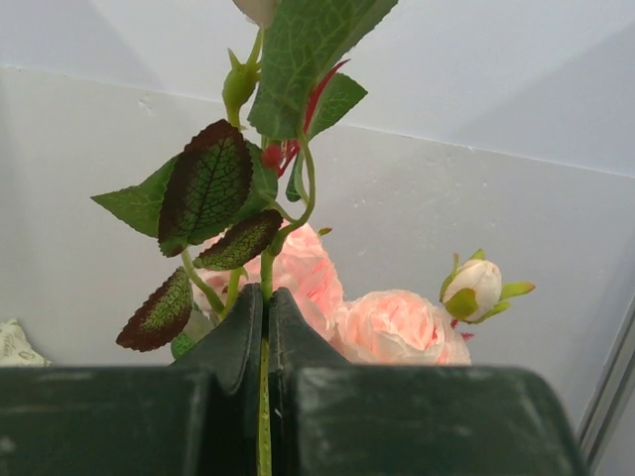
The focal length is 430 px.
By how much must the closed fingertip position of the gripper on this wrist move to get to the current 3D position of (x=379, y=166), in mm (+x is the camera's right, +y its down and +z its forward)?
(115, -134, 549)

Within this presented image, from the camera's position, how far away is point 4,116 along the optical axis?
0.725 meters

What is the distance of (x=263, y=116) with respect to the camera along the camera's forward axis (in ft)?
0.331

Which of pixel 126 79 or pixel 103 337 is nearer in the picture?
pixel 126 79

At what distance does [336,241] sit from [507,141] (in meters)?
0.297

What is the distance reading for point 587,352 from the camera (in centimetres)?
72.8

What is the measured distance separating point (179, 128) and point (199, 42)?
141mm

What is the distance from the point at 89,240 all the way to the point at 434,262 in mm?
616

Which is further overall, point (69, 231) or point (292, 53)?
point (69, 231)

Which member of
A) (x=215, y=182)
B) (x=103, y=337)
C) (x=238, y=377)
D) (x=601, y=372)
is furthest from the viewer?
(x=103, y=337)

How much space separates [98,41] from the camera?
0.686 meters

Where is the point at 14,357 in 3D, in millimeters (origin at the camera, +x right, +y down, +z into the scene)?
(-577, 228, 754)

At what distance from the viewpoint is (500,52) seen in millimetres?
649

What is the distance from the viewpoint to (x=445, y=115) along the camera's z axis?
26.49 inches

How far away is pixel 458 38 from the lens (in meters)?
0.649

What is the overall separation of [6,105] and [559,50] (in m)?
0.906

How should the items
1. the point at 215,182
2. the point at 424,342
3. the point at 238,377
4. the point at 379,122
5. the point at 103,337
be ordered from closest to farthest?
the point at 238,377 < the point at 215,182 < the point at 424,342 < the point at 379,122 < the point at 103,337

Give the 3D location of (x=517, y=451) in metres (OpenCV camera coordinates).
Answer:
(0.014, 0.015, 0.031)

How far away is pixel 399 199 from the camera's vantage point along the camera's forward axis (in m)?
0.705

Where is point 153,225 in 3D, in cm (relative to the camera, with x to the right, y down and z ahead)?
(-4.2, -0.3, 10.5)

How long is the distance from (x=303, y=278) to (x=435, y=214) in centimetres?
56.0

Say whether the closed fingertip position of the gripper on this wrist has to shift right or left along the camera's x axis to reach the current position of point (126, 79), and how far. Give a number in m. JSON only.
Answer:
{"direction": "left", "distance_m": 0.304}

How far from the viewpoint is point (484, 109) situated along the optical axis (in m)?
0.666

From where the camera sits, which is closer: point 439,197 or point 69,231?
point 439,197

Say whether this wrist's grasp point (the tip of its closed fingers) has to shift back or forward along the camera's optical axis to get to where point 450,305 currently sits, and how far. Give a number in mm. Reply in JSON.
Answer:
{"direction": "forward", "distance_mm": 59}

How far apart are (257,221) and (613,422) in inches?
32.60

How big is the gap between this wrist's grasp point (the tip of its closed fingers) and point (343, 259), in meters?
0.588
